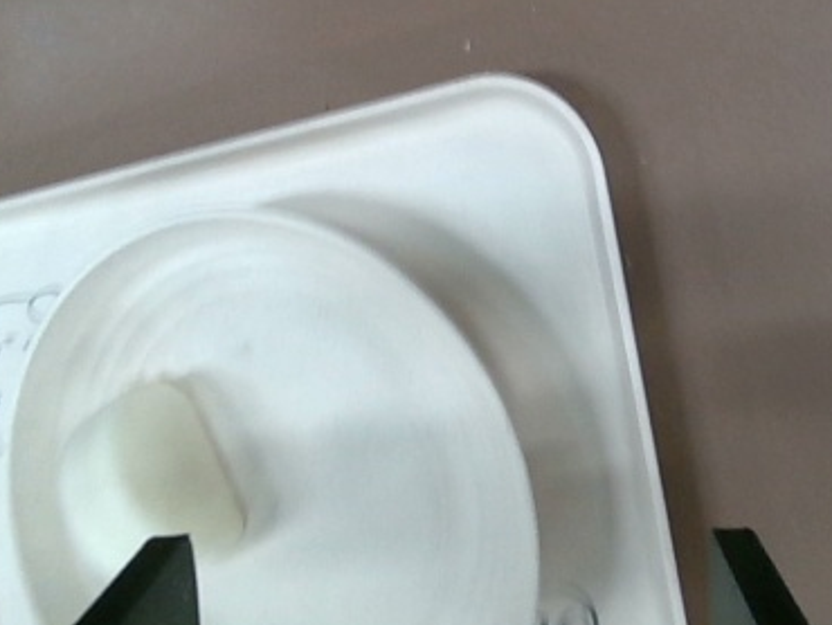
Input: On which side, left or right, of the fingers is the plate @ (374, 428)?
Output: Easy: left.
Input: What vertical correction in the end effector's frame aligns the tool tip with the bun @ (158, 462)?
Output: The gripper should go 4.0 centimeters down.
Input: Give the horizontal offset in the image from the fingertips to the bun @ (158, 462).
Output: That's 11.4 centimeters left.
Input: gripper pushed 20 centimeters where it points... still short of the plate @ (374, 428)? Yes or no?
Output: no
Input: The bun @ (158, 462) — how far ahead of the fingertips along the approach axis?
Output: Still 14.3 centimeters.
